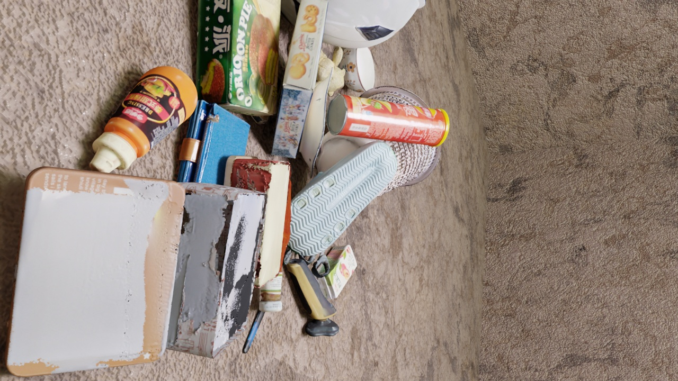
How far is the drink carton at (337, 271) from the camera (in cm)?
94.6
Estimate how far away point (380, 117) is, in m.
0.815
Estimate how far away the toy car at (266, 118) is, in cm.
77.2
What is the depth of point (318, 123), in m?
0.844
